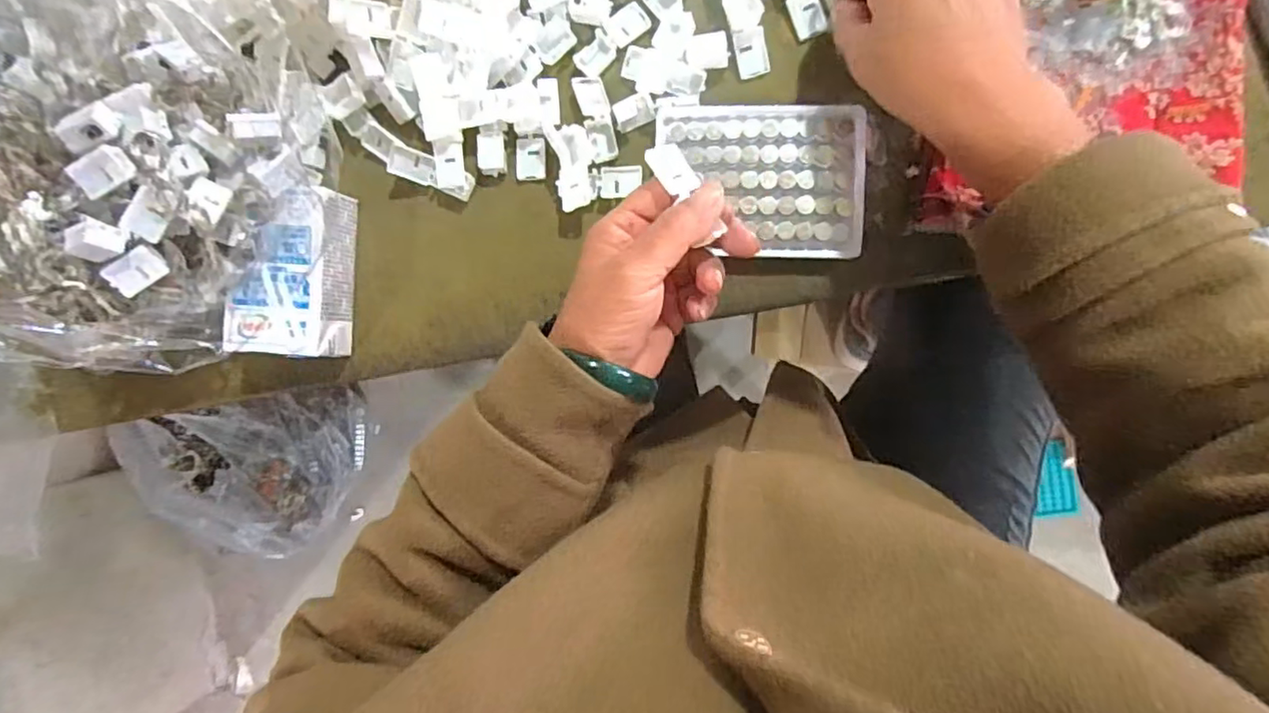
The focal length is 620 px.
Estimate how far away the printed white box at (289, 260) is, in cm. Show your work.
Edge pixels: (294, 188), (293, 357)
Physical size ≈ 11.1 cm
Size in pixels = √((294 - 293)² + (357 - 188)²) = 169 px
Depth = focal length × physical size / size in pixels = 620 × 11.1 / 169 = 40.7 cm
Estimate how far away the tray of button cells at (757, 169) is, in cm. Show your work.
Edge pixels: (655, 147), (868, 147)
Physical size ≈ 13.4 cm
Size in pixels = 868 - 655 = 213 px
Depth = focal length × physical size / size in pixels = 620 × 13.4 / 213 = 39.0 cm
